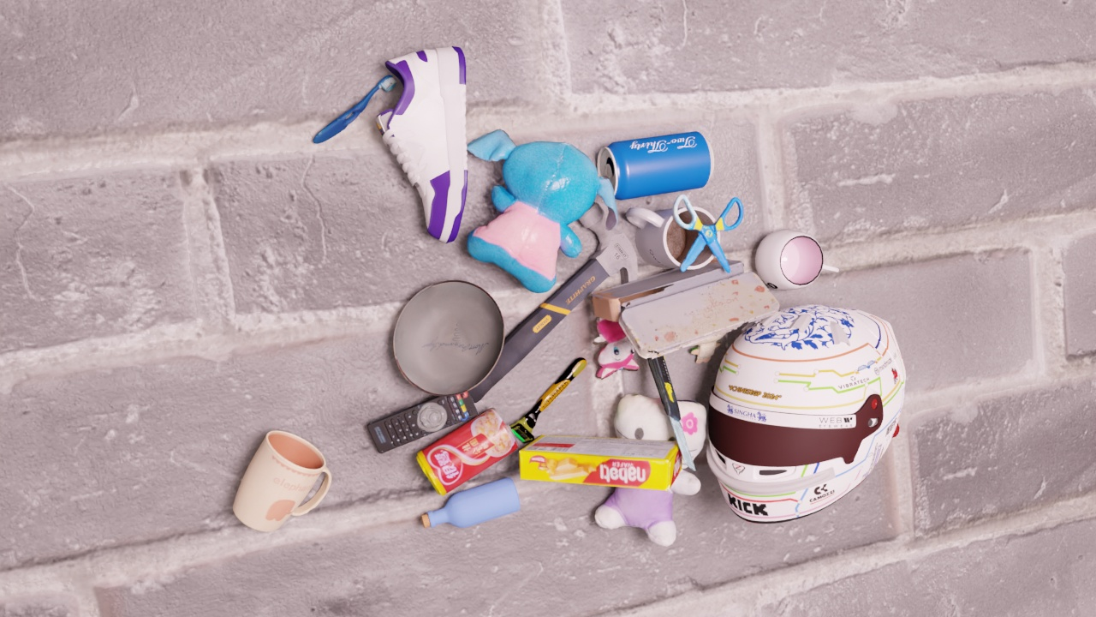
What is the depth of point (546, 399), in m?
1.09
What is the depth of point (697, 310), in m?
1.01
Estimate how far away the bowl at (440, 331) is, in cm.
102.5
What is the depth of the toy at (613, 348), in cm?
109.2
